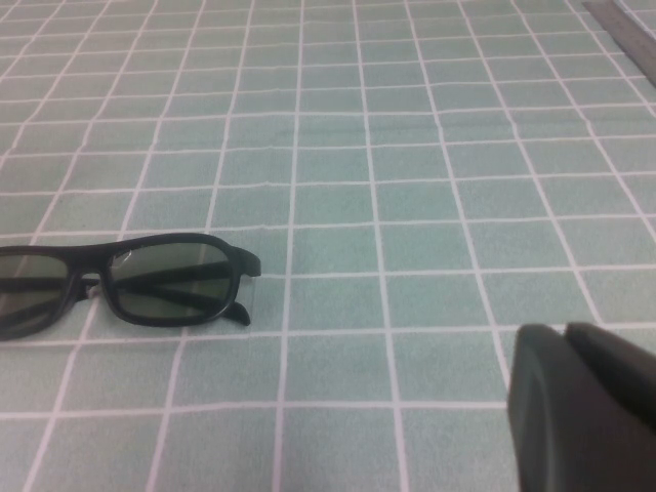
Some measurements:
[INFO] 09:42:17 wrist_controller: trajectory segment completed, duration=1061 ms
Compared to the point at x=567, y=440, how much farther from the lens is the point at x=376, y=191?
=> 11 inches
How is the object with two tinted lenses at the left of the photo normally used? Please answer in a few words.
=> Worn over the eyes
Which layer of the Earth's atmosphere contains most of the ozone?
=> The stratosphere contains most of the ozone in the Earth's atmosphere.
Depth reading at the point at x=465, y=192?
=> 14 inches
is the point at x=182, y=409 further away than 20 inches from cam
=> no
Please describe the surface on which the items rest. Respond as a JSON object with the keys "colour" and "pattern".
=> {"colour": "pale green", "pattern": "grid of tiles with light lines"}
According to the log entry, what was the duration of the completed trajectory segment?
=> The completed trajectory segment had a duration of 1061 ms.
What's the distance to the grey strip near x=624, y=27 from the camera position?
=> 21 inches
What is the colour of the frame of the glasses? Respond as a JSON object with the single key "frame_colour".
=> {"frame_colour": "black"}
